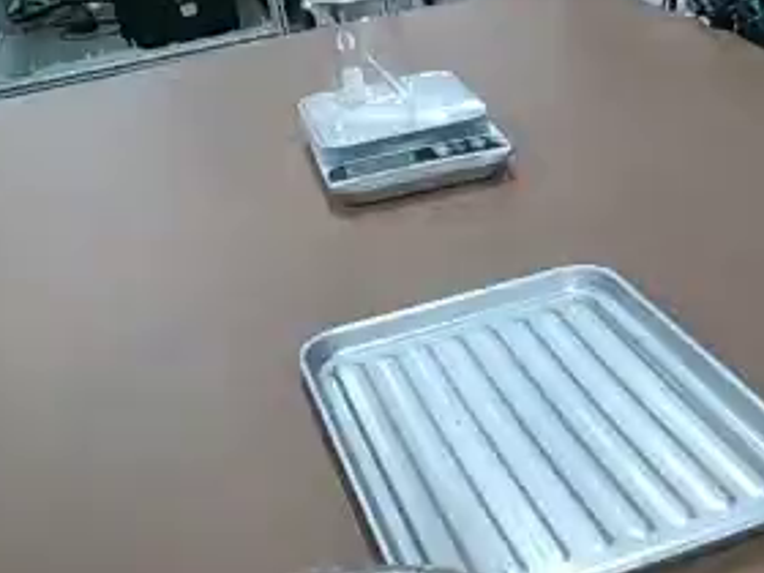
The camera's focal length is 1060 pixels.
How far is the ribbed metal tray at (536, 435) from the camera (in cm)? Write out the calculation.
True size ≈ 19.5 cm
Opposite edges: (357, 493), (727, 370)
Apparent size = √((727 − 357)² + (493 − 370)²) = 390 px
Distance from the camera = focal length × true size ÷ apparent size = 1060 × 19.5 ÷ 390 = 53.0 cm
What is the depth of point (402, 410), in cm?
55.8
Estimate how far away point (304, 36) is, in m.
1.311
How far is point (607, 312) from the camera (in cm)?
61.7
